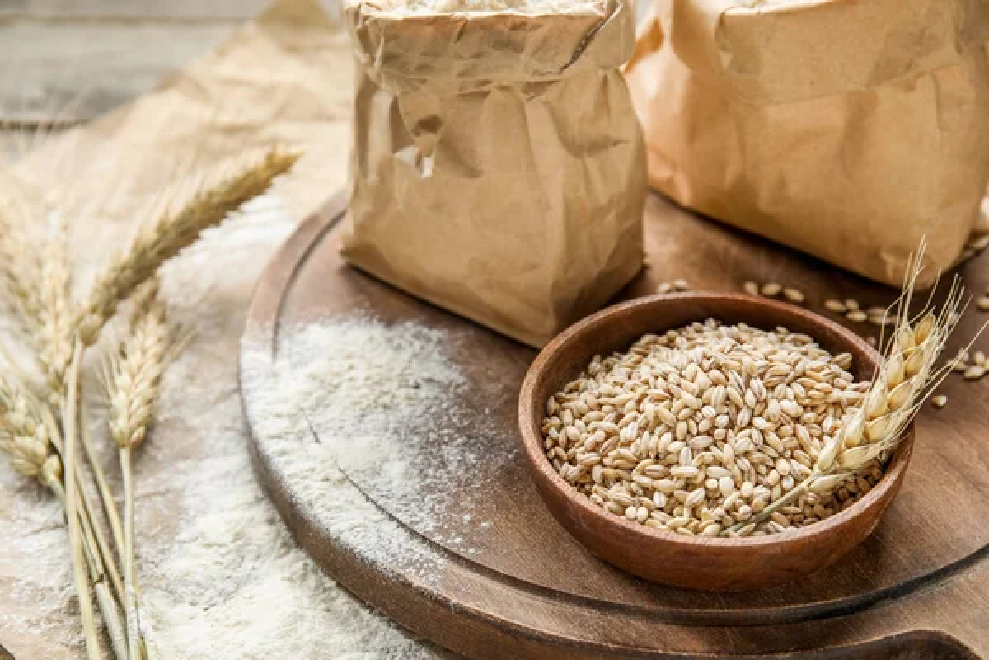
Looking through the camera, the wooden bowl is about 491 mm away.
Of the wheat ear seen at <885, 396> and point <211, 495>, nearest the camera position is the wheat ear seen at <885, 396>.
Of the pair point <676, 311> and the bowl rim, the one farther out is point <676, 311>.
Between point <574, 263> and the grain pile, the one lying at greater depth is point <574, 263>.
